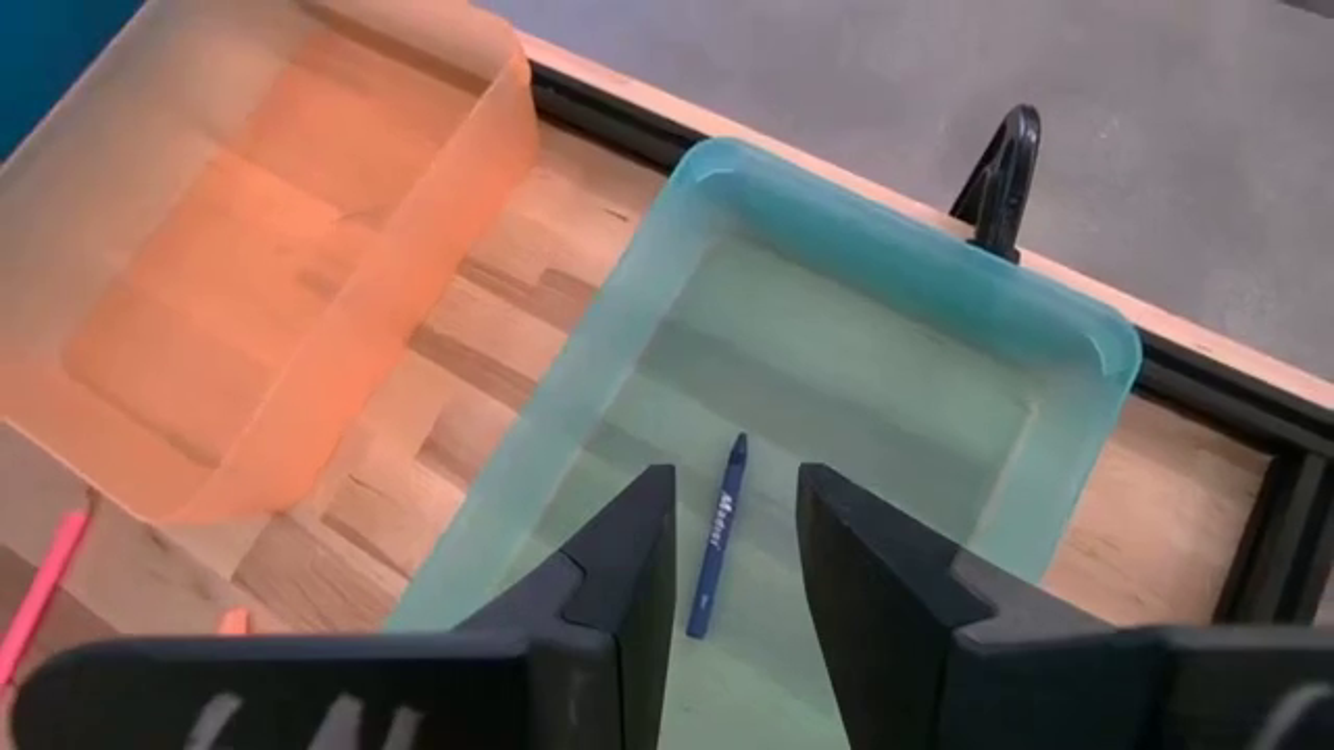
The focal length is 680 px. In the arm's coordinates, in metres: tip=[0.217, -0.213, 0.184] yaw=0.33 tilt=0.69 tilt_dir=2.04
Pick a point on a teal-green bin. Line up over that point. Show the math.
Teal-green bin: pixel (1043, 446)
Going straight down, the gripper lands at: (757, 558)
Error right in the image: about 0.126 m
Error up in the image: about 0.046 m
Image right, in the arm's axes = (cos(yaw), sin(yaw)) = (cos(0.33), sin(0.33)) = (0.946, 0.324)
Image up, in the arm's axes = (-sin(yaw), cos(yaw)) = (-0.324, 0.946)
Move = error right * image right + error up * image up = 0.126 * (0.946, 0.324) + 0.046 * (-0.324, 0.946) = (0.104, 0.084) m
Goal = tip + move = (0.217, -0.213) + (0.104, 0.084) = (0.321, -0.129) m
Length of the move = sqrt(0.104^2 + 0.084^2) = 0.134 m
Lined up to begin with (within 0.02 m)? 0.134 >= 0.02, so no
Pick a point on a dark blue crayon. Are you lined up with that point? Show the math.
Dark blue crayon: pixel (713, 534)
Going straight down, the gripper lands at: (757, 558)
Error right in the image: about -0.018 m
Error up in the image: about 0.009 m
Image right, in the arm's axes = (cos(yaw), sin(yaw)) = (cos(0.33), sin(0.33)) = (0.946, 0.324)
Image up, in the arm's axes = (-sin(yaw), cos(yaw)) = (-0.324, 0.946)
Move = error right * image right + error up * image up = -0.018 * (0.946, 0.324) + 0.009 * (-0.324, 0.946) = (-0.020, 0.003) m
Goal = tip + move = (0.217, -0.213) + (-0.020, 0.003) = (0.197, -0.210) m
Length of the move = sqrt((-0.020)^2 + 0.003^2) = 0.02022 m
Lined up (within 0.02 m)? 0.02022 >= 0.02, so no
